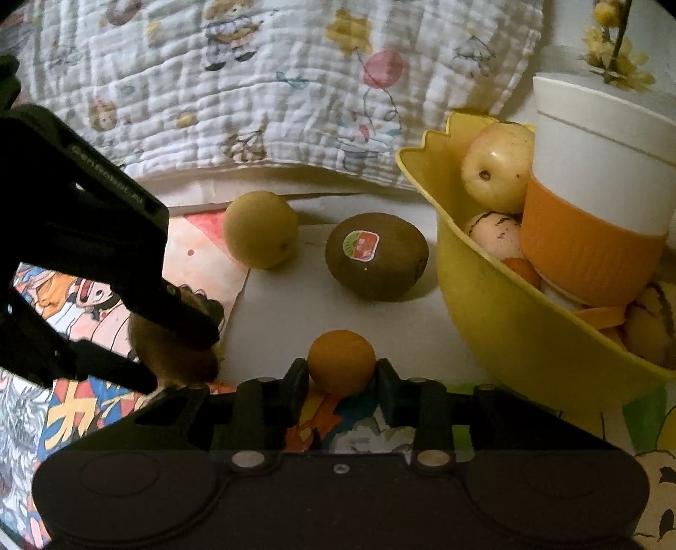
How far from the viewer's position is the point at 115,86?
148 millimetres

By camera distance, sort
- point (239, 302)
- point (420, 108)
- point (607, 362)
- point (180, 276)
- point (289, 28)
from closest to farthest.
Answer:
point (607, 362) < point (289, 28) < point (420, 108) < point (239, 302) < point (180, 276)

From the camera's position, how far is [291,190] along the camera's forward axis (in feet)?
0.79

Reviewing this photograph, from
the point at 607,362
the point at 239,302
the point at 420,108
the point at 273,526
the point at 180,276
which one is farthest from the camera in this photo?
the point at 180,276

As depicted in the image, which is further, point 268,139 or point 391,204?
point 391,204

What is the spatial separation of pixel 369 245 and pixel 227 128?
0.13 metres

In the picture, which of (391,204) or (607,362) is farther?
(391,204)

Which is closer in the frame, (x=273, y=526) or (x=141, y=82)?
(x=273, y=526)

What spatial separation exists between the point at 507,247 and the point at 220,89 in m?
0.20

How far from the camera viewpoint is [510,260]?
0.475 ft

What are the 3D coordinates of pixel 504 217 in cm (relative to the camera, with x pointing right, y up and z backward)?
(9.6, 4.4, -16.5)

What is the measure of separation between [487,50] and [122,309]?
32.4 centimetres

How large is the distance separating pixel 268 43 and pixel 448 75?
0.373ft

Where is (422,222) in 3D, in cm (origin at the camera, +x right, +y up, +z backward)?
(6.6, 5.7, -24.9)

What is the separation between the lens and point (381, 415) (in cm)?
15.1

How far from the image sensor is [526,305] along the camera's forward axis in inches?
3.41

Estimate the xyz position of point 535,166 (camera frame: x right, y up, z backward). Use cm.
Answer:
(9.0, 5.8, -11.8)

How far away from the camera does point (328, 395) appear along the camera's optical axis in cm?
15.9

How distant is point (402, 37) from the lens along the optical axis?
138 mm

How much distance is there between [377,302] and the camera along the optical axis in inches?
8.14

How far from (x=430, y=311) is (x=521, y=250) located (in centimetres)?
7.4

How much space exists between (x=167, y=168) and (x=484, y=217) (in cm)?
22.7

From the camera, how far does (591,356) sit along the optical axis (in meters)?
0.07
